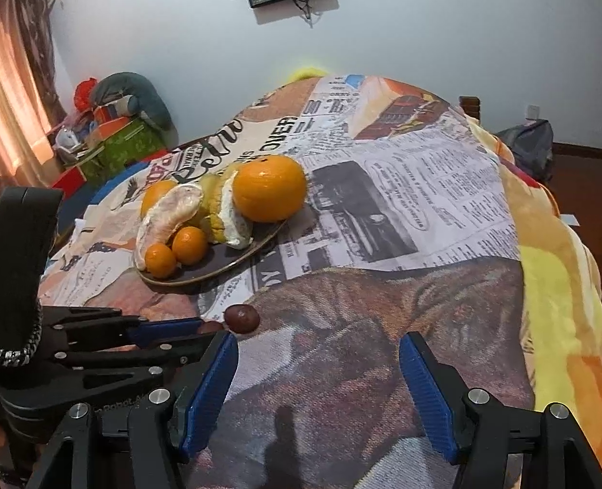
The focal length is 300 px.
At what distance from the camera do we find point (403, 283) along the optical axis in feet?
0.706

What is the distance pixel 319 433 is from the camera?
136 millimetres

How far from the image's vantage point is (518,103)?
118.9cm

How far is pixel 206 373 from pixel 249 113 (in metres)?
0.678

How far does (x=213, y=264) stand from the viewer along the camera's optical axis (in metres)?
0.273

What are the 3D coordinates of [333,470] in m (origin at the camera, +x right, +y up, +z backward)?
(0.015, -0.115, -0.119)

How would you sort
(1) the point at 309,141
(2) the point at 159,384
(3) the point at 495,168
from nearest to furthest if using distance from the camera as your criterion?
(2) the point at 159,384 → (3) the point at 495,168 → (1) the point at 309,141

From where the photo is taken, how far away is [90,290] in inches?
11.55

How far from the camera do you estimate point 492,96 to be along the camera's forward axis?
1.226m

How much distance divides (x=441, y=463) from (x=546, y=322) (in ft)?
0.451

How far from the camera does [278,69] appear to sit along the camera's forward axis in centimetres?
139.2

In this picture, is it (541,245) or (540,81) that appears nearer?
(541,245)

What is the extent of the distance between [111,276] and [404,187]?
1.146 ft

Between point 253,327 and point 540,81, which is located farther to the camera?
point 540,81

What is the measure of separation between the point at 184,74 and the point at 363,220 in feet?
5.630

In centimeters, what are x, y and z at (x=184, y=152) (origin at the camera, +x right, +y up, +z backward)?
(-24.3, 19.2, -56.7)

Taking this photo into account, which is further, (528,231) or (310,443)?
(528,231)

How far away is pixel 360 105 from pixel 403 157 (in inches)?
11.70

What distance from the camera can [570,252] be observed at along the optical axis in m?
0.205

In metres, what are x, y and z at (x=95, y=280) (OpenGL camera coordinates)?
(-0.255, -0.039, -0.302)

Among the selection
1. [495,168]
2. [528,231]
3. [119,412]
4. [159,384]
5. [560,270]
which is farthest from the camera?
[495,168]

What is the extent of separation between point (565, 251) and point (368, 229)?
0.679ft

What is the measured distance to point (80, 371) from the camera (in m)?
0.098
